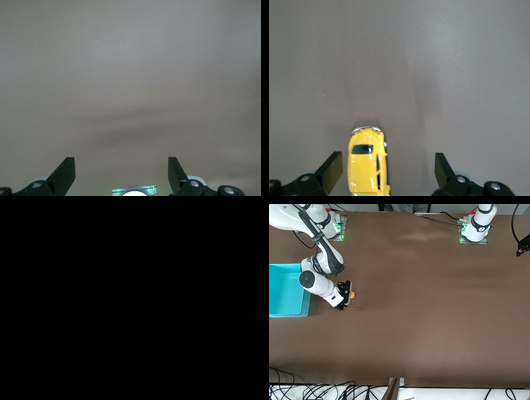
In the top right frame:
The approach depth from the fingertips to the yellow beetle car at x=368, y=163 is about 0.009 m.
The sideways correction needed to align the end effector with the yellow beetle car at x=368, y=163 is 0.025 m to the left.
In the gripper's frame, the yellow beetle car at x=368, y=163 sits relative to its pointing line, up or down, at 0.013 m down.
